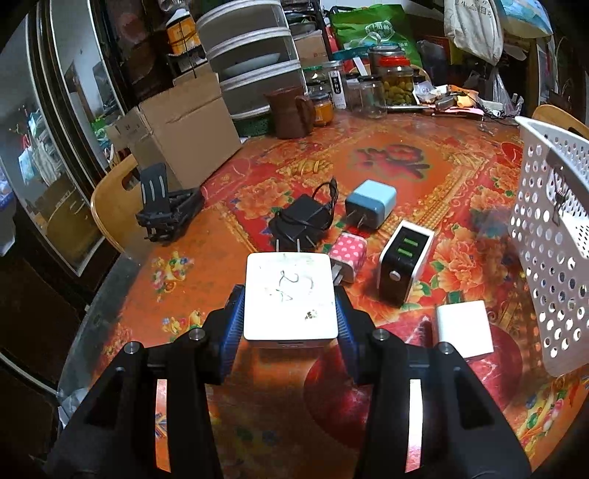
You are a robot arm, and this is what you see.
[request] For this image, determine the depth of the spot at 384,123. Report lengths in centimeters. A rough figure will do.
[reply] about 45 cm
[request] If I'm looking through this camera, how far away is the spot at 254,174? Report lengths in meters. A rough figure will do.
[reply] about 0.41 m
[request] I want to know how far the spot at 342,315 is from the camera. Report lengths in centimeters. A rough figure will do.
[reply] about 9 cm
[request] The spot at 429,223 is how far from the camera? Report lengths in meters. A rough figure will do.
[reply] about 0.22 m
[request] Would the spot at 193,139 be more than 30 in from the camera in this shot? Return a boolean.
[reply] false
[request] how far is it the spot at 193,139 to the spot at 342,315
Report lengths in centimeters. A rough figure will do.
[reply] about 43 cm
